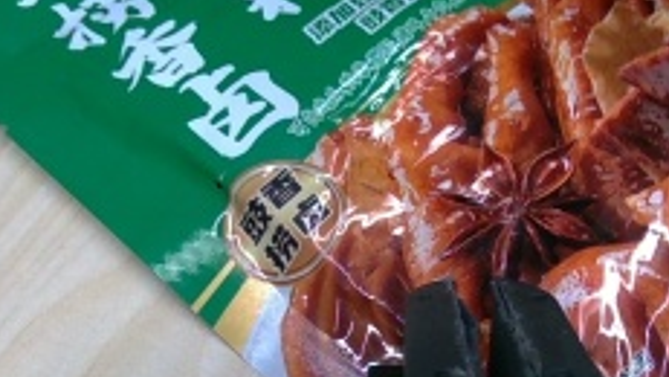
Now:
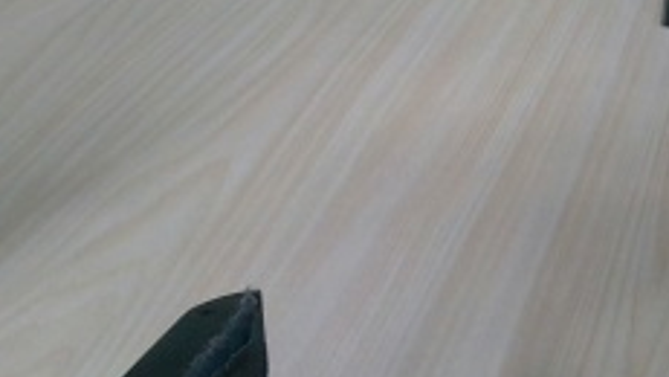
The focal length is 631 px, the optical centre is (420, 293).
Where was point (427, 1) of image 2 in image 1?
out of view
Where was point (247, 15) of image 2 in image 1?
out of view
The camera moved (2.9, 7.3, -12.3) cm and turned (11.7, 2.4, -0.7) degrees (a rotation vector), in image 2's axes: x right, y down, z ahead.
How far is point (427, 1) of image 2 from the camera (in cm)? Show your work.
In image 1: out of view, so can't triangulate
Depth by eye ≈ 32.5 cm
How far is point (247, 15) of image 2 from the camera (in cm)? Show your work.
In image 1: out of view, so can't triangulate
Depth by eye ≈ 31.6 cm
